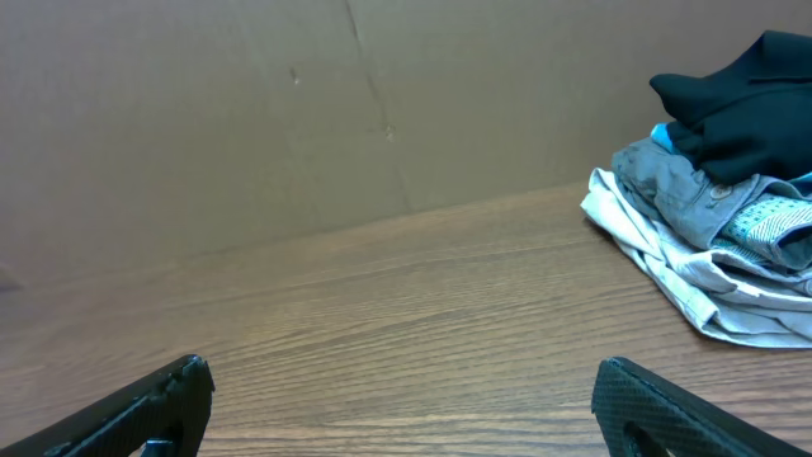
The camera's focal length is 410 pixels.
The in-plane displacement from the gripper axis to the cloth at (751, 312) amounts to 9in right and 4in down.
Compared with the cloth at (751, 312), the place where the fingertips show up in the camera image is lower.
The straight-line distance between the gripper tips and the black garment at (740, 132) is 14in.
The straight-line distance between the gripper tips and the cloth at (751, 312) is 12in.
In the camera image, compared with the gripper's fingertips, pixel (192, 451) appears lower.
